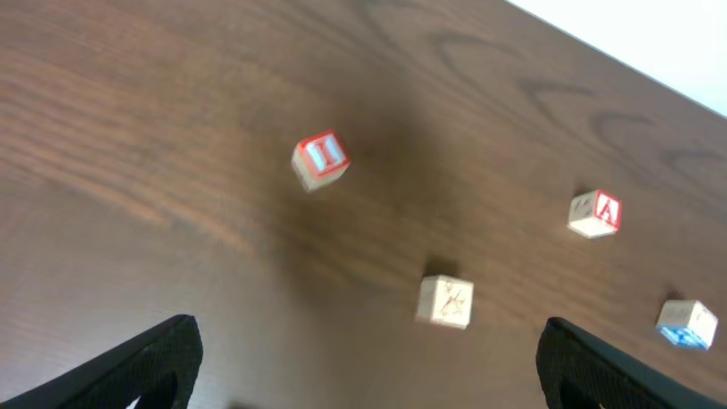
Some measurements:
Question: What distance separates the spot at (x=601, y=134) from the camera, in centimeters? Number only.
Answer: 40.4

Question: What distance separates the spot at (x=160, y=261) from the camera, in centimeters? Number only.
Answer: 24.4

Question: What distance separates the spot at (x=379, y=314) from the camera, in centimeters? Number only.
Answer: 28.1

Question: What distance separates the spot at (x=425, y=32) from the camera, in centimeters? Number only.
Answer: 36.2

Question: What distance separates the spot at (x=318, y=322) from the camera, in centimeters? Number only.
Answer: 26.6

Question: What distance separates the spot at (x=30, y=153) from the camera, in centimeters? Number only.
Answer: 23.6

